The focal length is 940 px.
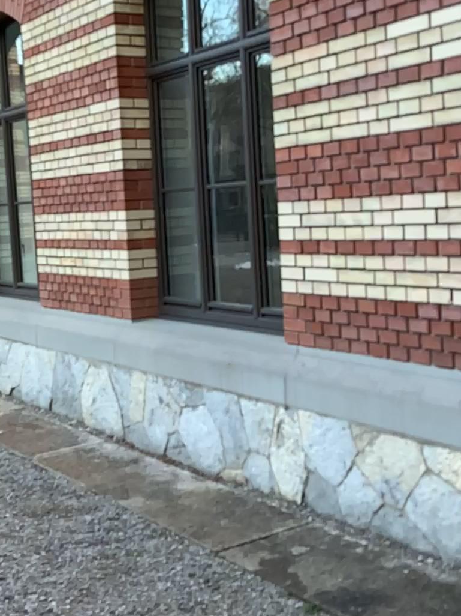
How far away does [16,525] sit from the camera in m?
4.91

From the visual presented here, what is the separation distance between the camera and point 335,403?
4.74 m

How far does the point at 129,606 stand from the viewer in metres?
3.91

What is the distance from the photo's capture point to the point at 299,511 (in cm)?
489

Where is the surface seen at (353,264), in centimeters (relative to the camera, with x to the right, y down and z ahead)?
(60, -21, 465)

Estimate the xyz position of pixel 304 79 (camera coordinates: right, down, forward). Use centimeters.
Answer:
(38, -116, 478)

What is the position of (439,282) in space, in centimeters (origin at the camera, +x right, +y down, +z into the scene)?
(92, -11, 422)

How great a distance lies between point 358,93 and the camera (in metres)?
4.47

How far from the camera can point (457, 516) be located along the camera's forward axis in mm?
4153

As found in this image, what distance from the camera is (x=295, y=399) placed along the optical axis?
4.97 m

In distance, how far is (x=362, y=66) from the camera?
4421 millimetres

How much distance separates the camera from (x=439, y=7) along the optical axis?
403 centimetres
